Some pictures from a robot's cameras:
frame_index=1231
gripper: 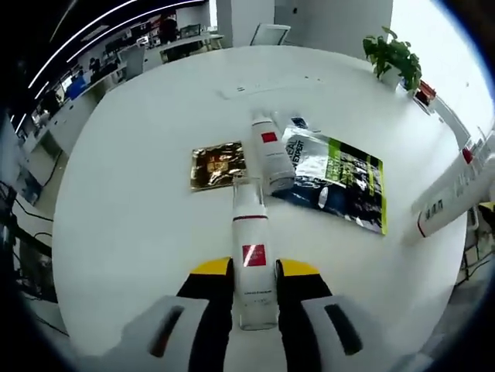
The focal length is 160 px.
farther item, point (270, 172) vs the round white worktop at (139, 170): The round white worktop at (139, 170).
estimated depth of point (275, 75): 36 centimeters.
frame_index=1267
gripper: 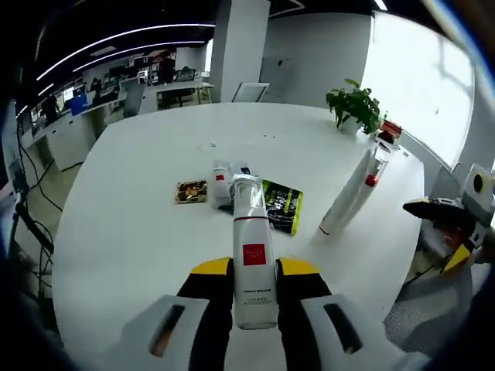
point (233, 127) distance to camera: 63 centimeters.
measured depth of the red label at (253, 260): 10 centimeters.
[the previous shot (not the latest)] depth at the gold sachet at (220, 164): 19 centimeters.
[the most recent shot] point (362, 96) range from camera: 67 centimeters.
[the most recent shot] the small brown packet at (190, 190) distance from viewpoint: 32 centimeters.
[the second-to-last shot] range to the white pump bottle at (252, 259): 10 centimeters.
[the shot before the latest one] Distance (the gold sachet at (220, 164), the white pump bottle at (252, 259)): 12 centimeters.
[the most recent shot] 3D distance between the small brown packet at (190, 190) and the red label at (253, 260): 26 centimeters.
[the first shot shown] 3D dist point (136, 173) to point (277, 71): 43 centimeters.
